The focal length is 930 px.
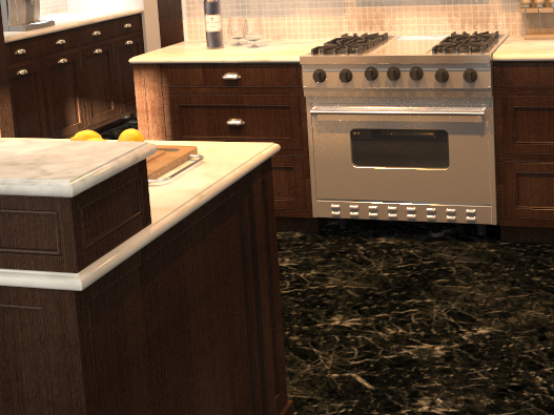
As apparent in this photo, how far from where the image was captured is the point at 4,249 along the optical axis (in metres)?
1.91

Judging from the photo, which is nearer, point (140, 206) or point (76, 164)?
point (76, 164)

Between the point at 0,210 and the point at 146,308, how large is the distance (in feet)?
1.42

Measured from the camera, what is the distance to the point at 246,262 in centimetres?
267

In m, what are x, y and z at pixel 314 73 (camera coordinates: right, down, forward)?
(0.17, -0.63, 4.34)

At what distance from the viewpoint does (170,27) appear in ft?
17.4

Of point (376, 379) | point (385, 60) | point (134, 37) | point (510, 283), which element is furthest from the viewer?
point (134, 37)

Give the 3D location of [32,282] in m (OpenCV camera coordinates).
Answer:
(-0.47, 0.14, 1.88)

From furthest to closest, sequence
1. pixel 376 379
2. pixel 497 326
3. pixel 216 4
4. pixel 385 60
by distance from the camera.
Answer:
pixel 216 4, pixel 385 60, pixel 497 326, pixel 376 379

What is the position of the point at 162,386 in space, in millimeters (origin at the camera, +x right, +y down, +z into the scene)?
(-257, 400, 2263)

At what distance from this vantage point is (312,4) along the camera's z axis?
4959mm

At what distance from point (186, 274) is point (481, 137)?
2.26 meters

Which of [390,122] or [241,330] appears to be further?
[390,122]

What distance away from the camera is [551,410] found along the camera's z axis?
2981mm

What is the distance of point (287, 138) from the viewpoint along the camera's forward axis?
181 inches

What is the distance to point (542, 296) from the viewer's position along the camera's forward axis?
378cm

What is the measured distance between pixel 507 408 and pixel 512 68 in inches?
66.0

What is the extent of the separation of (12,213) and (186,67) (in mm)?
2873

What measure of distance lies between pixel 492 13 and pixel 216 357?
9.19ft

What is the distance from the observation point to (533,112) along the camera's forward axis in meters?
4.13

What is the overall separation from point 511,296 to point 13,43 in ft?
12.4

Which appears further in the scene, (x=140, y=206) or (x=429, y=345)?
(x=429, y=345)

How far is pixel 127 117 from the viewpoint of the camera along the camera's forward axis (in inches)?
304
